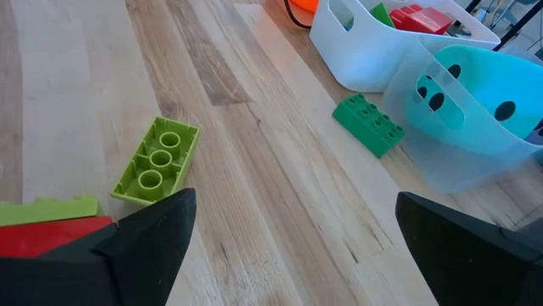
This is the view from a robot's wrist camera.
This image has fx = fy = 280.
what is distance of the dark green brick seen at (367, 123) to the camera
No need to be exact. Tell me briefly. Depth: 0.26 metres.
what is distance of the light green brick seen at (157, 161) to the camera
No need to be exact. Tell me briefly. Depth: 0.18 metres.
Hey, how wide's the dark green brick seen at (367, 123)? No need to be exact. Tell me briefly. Approximately 0.04 metres.
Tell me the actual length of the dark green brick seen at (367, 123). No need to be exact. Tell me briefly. I'd say 0.06 metres.
